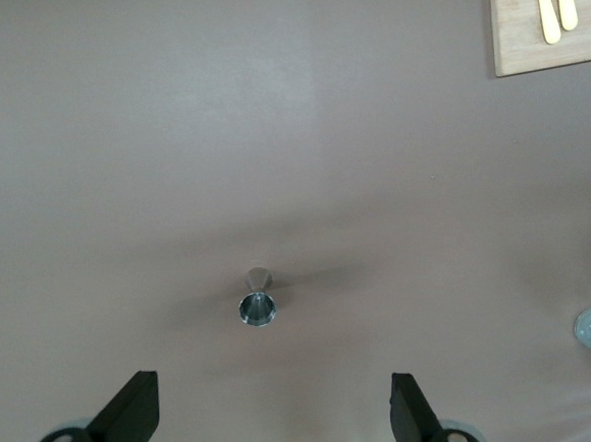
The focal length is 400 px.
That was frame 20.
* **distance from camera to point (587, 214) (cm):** 63.9
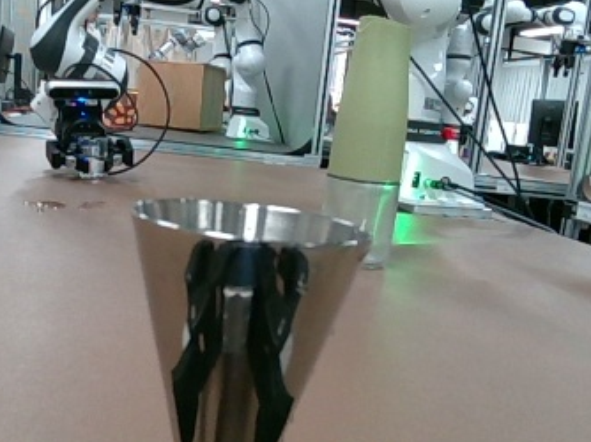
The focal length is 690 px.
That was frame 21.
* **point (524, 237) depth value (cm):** 102.4
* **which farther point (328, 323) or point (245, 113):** point (245, 113)
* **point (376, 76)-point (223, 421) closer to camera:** point (223, 421)
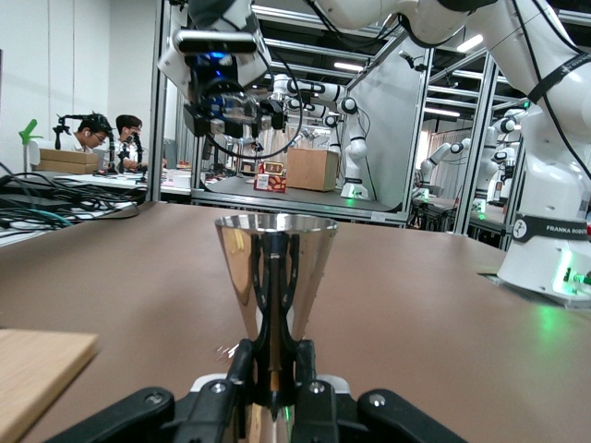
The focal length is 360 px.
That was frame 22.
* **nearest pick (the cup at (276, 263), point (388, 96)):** cup at (276, 263)
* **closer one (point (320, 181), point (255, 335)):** point (255, 335)
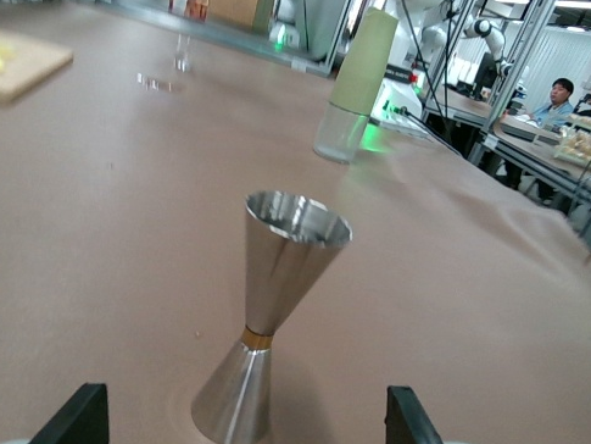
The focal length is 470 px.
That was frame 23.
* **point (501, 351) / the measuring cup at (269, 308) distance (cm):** 25.5
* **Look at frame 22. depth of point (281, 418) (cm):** 12.4
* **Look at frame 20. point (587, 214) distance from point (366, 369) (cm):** 44.9
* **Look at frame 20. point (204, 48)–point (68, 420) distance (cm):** 62.2
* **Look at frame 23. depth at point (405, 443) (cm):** 12.8
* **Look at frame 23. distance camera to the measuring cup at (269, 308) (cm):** 22.0
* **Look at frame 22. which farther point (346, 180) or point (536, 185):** point (346, 180)
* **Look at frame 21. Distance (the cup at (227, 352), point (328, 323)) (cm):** 2.0
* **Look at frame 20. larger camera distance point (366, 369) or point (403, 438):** point (366, 369)
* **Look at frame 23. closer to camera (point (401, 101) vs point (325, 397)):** point (325, 397)
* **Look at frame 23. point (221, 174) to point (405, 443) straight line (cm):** 45.7
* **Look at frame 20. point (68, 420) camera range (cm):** 63.8
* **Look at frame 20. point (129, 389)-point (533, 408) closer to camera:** point (129, 389)
